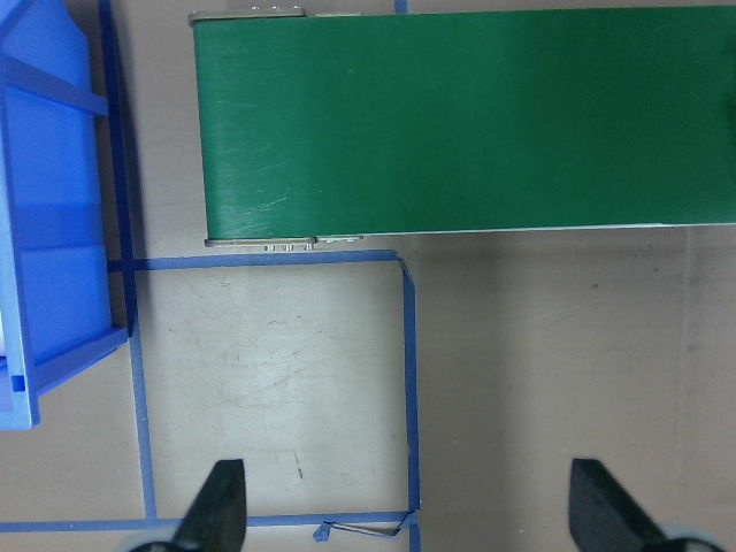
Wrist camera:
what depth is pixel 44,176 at Depth: 36.5 cm.
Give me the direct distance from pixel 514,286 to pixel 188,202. roughly 28.8 cm
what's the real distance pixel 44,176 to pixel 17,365 Looks like 13.0 cm.
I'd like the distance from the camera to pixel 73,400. Approximately 47.4 cm.
